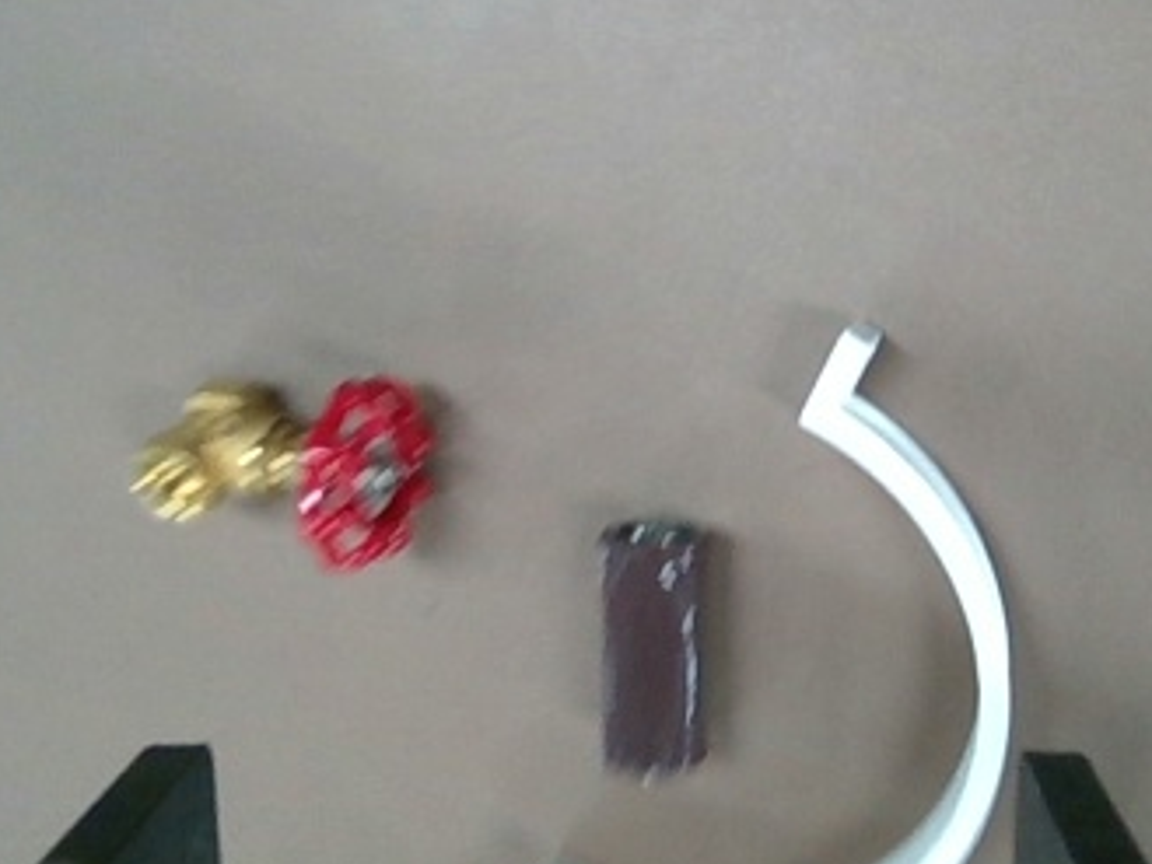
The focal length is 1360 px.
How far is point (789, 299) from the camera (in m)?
0.36
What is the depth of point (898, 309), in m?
0.35
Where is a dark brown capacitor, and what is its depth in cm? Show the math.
Position in the image: (656, 561)
Endpoints: (653, 522), (653, 778)
Span in pixels = 778 - 522 = 256 px
Physical span: about 6.7 cm
Depth = focal length * physical span / span in pixels = 1360 * 6.7 / 256 = 35.6 cm
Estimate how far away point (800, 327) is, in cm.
35.8
